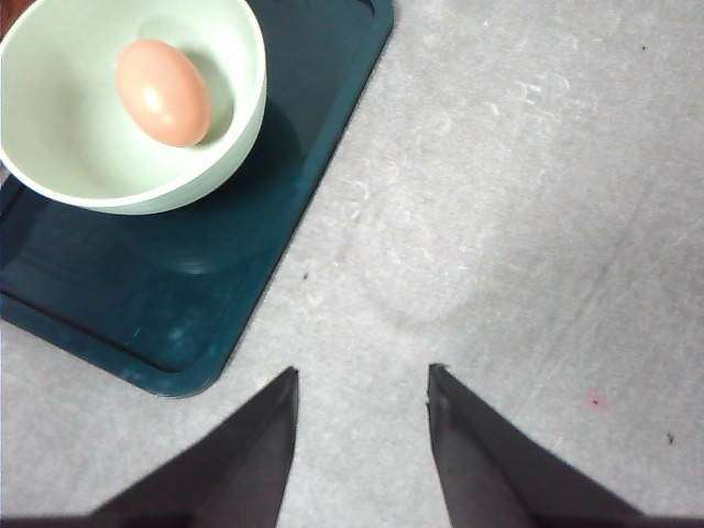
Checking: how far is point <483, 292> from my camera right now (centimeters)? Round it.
26
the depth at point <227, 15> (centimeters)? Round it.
25
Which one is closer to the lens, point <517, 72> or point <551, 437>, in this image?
point <551, 437>
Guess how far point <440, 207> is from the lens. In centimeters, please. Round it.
27
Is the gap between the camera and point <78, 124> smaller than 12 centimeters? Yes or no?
No
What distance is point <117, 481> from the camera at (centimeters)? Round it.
25
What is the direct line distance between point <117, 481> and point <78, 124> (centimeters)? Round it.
18
